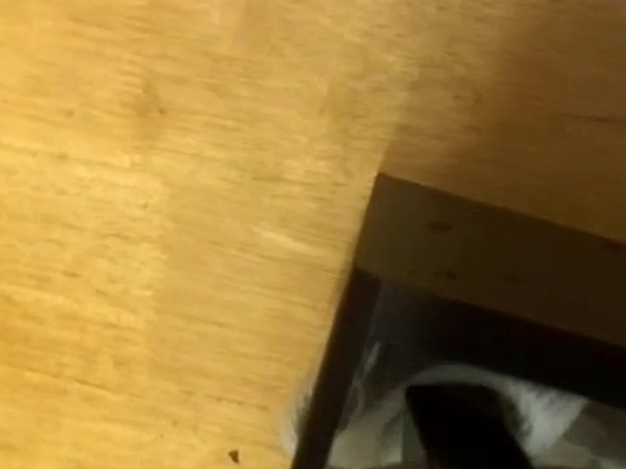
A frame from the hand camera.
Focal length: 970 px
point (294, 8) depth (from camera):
11.2 in.
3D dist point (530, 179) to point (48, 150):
5.7 in.
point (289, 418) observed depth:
12.1 in.
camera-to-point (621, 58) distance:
10.9 in.
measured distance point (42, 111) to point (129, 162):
1.2 in.
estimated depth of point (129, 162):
11.7 in.
